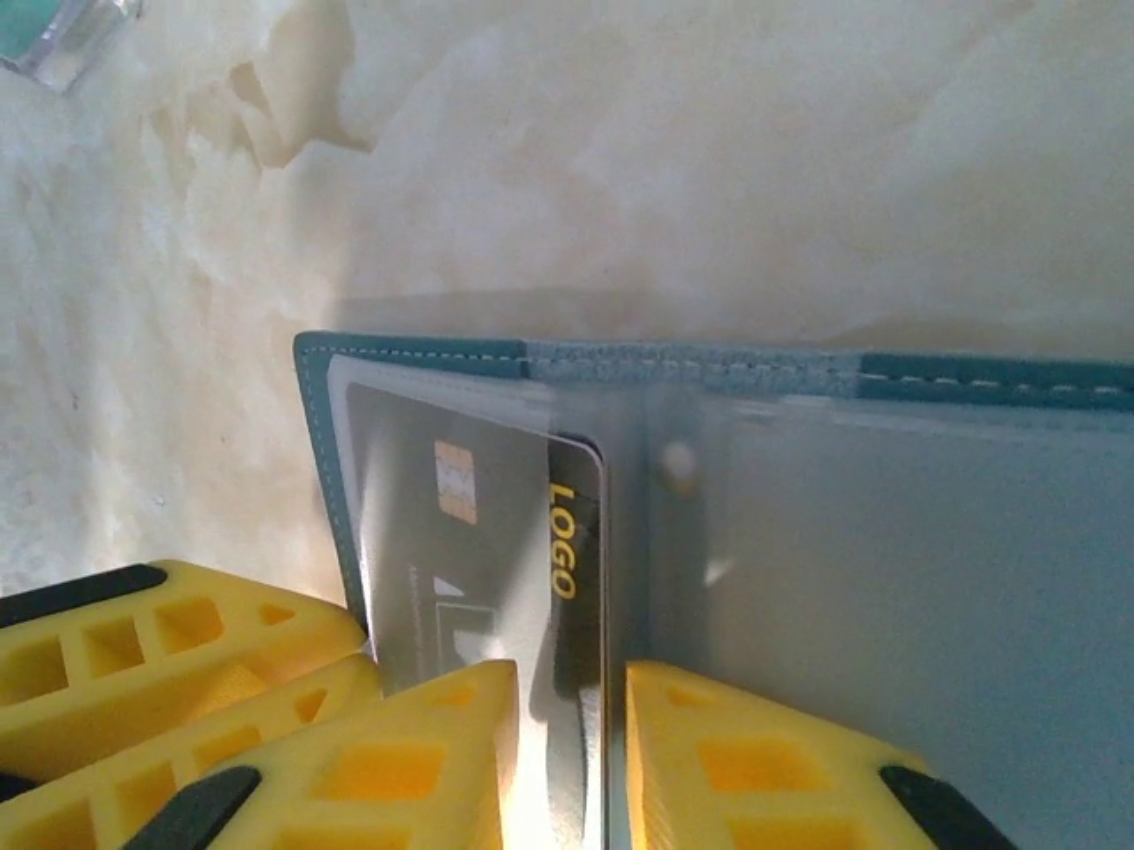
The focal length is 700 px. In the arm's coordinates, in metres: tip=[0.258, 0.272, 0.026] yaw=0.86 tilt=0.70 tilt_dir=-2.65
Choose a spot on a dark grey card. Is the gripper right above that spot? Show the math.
Dark grey card: pixel (461, 567)
Where the gripper would land: (572, 695)
Error right in the image ≈ -0.019 m
Error up in the image ≈ 0.014 m
Image right, in the arm's axes = (cos(yaw), sin(yaw)) = (cos(0.86), sin(0.86)) = (0.652, 0.758)
Image up, in the arm's axes = (-sin(yaw), cos(yaw)) = (-0.758, 0.652)
Move = error right × image right + error up × image up = -0.019 × (0.652, 0.758) + 0.014 × (-0.758, 0.652) = (-0.023, -0.005) m
Target = tip + move = (0.258, 0.272) + (-0.023, -0.005) = (0.235, 0.267) m
Length of the move = √((-0.023)² + (-0.005)²) = 0.024 m
Lined up (within 0.02 m)? 0.024 ≥ 0.02, so no
